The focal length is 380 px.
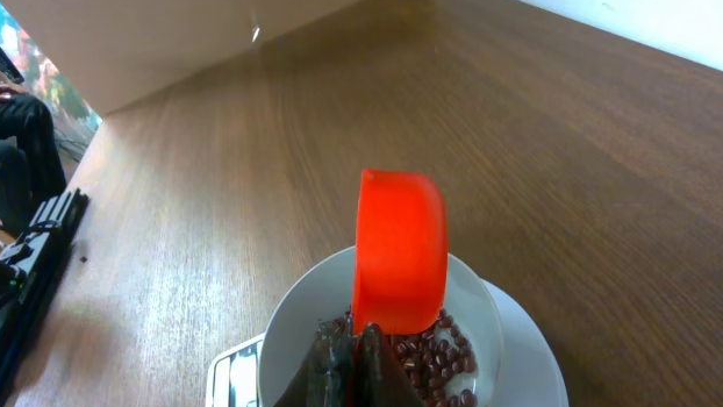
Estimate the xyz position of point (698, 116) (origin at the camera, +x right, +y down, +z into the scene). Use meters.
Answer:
(0.290, -0.075, 0.326)

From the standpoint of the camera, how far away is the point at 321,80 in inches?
24.20

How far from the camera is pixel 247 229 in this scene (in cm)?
40.3

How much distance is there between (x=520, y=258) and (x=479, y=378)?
4.63 inches

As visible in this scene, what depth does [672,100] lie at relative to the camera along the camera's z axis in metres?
0.349

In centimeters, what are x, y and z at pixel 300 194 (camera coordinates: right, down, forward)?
(-6.7, -1.0, 41.7)

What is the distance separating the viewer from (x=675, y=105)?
0.343 metres

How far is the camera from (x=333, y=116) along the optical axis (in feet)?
1.698

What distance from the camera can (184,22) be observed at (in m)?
0.774

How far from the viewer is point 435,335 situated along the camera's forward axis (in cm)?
21.7

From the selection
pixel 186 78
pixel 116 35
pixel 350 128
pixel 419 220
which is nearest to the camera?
pixel 419 220

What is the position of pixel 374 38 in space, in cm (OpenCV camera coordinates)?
(2.4, -29.2, 67.0)

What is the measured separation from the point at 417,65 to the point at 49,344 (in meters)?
0.552

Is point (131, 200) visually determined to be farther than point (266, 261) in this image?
Yes

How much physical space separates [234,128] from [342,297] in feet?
1.442

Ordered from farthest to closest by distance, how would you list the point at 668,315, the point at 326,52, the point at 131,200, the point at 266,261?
the point at 326,52, the point at 131,200, the point at 266,261, the point at 668,315

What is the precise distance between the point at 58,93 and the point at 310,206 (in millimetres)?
2433

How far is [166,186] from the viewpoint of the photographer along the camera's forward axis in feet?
1.718

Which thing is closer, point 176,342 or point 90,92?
point 176,342

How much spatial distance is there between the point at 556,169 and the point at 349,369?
0.315 meters

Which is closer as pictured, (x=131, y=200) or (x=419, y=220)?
(x=419, y=220)

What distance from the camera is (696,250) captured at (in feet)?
0.814
